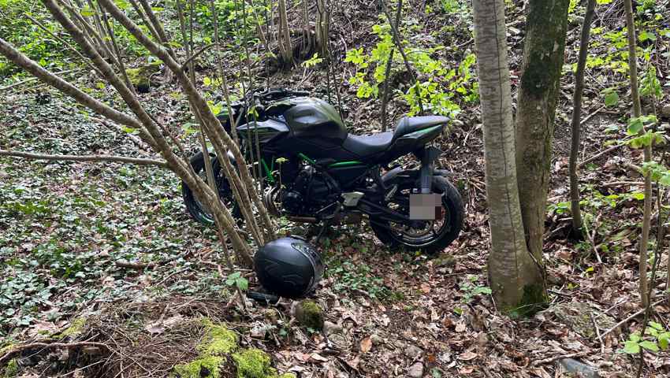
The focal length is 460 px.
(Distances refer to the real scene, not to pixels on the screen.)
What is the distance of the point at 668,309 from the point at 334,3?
711cm

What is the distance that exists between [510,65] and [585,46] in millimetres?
2938

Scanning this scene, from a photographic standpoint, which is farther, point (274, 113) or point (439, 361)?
point (274, 113)

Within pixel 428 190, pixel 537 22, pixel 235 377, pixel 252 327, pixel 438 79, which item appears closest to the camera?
pixel 235 377

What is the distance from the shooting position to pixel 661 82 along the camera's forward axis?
5.04 m

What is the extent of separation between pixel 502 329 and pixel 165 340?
215 centimetres

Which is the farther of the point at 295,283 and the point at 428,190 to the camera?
the point at 428,190

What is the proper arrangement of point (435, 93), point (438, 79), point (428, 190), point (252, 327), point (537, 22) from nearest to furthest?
1. point (252, 327)
2. point (537, 22)
3. point (428, 190)
4. point (435, 93)
5. point (438, 79)

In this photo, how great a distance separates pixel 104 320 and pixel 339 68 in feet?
20.5

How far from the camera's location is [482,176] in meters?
5.16

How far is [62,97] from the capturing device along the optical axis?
7227 mm

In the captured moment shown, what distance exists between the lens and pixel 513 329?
10.1ft

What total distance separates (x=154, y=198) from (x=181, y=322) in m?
2.91

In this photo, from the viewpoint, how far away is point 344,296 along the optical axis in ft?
11.1

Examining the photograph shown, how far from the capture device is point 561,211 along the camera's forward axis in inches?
151

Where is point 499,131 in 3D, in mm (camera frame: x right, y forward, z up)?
(1063, 2957, 370)

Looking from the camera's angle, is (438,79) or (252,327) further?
(438,79)

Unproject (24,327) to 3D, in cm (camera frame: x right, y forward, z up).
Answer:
(-179, 264, -80)

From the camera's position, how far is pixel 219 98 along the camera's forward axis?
6.40m

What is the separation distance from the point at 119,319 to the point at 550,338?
2.64 m

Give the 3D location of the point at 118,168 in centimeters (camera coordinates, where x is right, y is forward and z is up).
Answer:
(-265, 559, 26)

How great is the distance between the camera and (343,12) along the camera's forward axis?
870cm

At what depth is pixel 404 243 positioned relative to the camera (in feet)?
14.0
